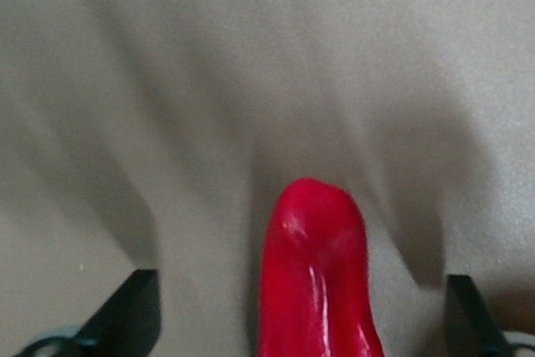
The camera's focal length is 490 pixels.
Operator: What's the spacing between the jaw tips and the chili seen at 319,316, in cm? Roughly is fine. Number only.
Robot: 3
